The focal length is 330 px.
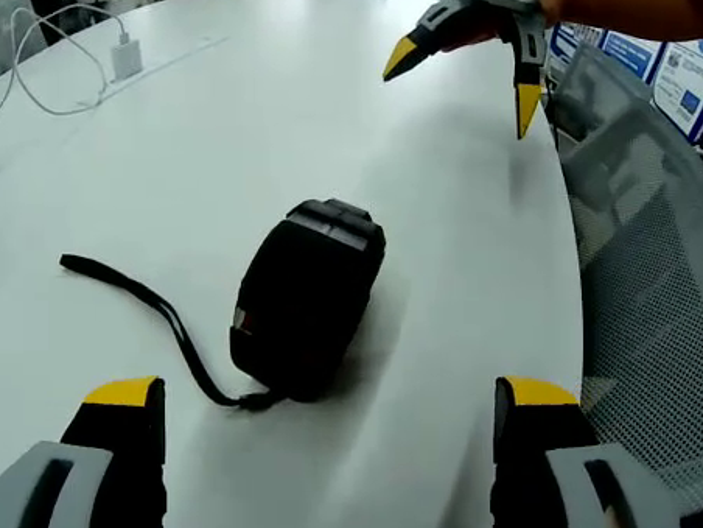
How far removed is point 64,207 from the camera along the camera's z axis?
20.1cm

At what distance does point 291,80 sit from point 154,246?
0.957 ft

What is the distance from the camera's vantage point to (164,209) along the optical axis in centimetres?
22.0

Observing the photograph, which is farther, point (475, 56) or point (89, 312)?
point (475, 56)

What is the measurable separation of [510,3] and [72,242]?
0.419 m

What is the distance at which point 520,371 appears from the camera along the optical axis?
0.192 metres

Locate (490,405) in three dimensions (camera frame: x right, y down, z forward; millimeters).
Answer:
(85, 89, 177)

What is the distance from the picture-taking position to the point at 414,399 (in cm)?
17.5

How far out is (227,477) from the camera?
13.3 centimetres

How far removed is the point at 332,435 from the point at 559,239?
26.6 cm

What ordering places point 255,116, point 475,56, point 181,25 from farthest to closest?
point 475,56 → point 181,25 → point 255,116

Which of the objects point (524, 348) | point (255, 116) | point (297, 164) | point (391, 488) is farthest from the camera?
point (255, 116)

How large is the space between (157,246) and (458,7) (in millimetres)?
332

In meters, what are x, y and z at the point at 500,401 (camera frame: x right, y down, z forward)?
(0.052, 0.049, 0.101)

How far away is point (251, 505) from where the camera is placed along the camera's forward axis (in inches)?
4.97

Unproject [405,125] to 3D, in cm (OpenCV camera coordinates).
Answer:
(6.1, -15.4, 34.1)

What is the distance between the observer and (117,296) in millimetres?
174

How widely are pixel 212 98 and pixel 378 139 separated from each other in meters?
0.201

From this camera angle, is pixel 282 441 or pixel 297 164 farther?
pixel 297 164

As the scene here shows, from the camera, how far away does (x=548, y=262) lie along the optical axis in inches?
9.95

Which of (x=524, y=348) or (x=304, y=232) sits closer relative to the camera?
(x=304, y=232)

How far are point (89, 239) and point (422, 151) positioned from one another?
0.314m

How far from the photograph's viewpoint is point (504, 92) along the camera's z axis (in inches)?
19.32
